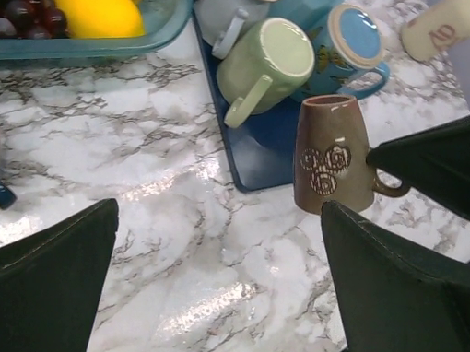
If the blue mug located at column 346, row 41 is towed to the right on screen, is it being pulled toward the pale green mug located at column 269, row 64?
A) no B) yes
A
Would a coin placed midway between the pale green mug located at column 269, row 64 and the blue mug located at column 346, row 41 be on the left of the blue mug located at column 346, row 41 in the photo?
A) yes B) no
A
